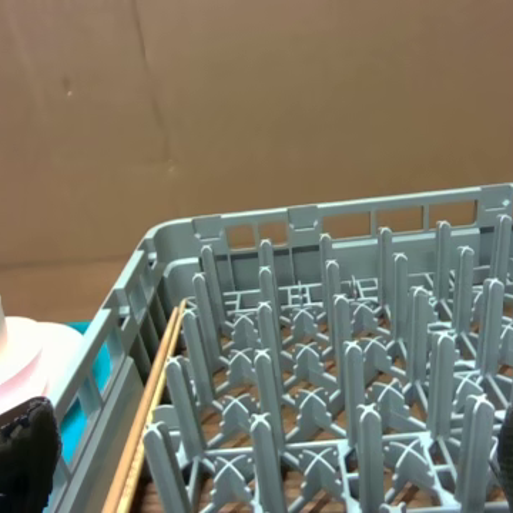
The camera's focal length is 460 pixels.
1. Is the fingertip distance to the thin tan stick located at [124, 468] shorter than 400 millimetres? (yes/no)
Yes
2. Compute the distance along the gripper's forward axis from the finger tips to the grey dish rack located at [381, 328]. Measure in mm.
281
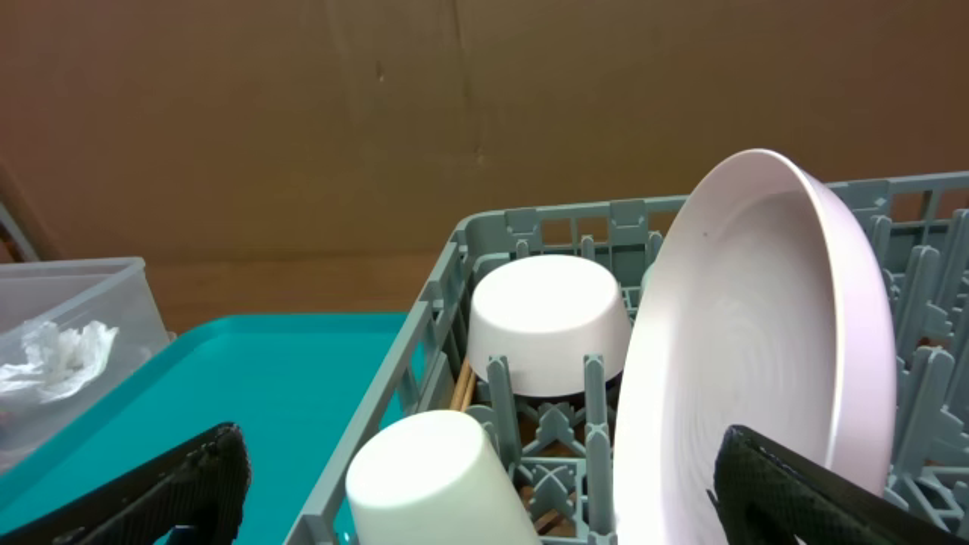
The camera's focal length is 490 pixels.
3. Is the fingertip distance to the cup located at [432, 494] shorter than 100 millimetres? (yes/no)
Yes
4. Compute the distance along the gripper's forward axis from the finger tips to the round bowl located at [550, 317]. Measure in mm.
192
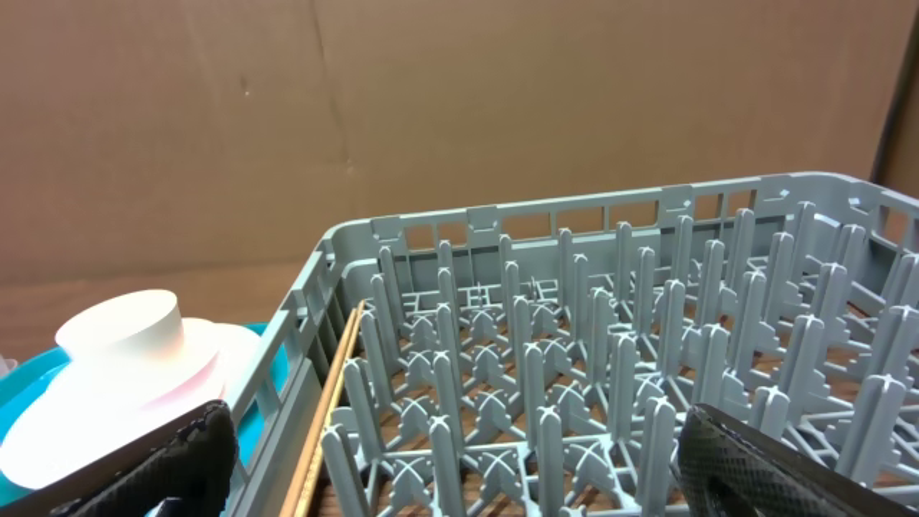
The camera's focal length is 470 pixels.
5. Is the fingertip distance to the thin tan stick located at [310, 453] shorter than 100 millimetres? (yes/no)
No
